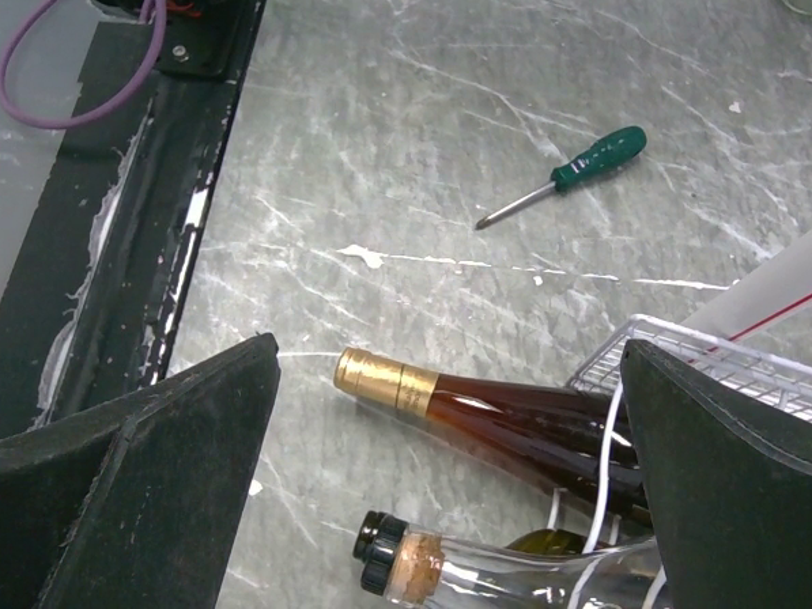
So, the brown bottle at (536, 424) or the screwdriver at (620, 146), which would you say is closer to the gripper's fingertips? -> brown bottle
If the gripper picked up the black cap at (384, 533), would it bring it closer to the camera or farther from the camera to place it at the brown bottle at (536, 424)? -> farther
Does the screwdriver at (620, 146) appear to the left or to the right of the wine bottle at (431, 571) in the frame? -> right
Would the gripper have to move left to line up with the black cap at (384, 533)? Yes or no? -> Yes
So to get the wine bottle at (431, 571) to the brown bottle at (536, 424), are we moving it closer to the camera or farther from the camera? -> farther
